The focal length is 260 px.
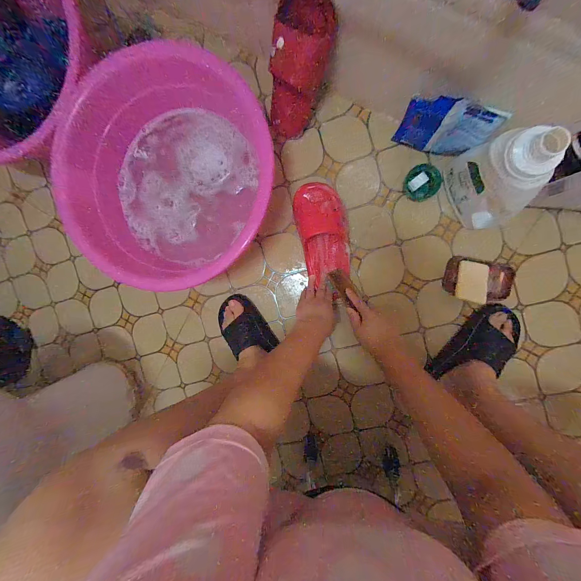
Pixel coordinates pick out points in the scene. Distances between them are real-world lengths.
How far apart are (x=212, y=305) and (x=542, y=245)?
0.761 meters

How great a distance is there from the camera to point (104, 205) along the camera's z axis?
0.586 m

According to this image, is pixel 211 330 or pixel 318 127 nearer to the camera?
pixel 318 127

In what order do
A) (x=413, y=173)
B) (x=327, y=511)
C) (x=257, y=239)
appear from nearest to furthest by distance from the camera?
(x=327, y=511) < (x=413, y=173) < (x=257, y=239)

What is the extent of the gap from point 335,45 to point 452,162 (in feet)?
1.067

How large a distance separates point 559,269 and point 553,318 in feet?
0.370

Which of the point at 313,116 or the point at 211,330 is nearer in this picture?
the point at 313,116

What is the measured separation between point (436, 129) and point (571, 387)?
2.068ft

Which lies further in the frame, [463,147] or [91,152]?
[91,152]

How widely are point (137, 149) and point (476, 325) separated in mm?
854

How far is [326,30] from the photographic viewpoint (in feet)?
1.592

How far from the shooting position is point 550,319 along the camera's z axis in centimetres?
57.5

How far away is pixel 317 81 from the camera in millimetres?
539

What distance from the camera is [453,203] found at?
0.536 m

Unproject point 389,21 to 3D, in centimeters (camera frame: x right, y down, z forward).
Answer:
(18.1, -49.1, 46.6)

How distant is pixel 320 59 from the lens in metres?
0.514

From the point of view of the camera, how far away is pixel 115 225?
0.595 meters

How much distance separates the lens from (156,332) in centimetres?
66.8

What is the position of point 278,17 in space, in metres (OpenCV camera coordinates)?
(-0.023, -0.503, 0.471)

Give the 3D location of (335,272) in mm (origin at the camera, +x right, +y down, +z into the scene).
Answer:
(102, -42, 583)

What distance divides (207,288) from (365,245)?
40.7 centimetres

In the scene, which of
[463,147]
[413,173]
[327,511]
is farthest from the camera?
[413,173]

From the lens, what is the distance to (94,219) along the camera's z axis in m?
0.572
